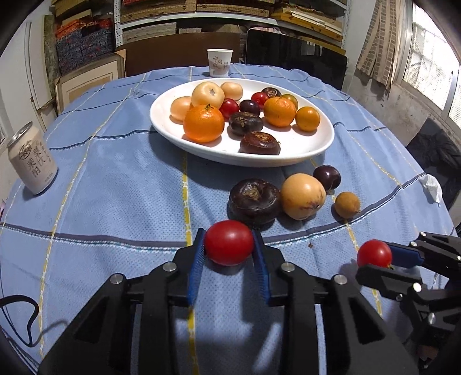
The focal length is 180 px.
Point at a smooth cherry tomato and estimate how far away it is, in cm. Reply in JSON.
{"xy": [229, 242], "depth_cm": 10.2}
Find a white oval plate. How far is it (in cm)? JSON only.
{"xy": [173, 127], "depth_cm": 21.4}
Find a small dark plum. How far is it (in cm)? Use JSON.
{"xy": [327, 176], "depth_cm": 16.2}
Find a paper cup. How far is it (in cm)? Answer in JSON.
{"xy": [219, 63], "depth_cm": 39.1}
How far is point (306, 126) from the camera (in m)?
0.224
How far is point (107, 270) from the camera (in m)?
0.107
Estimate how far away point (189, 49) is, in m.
0.931
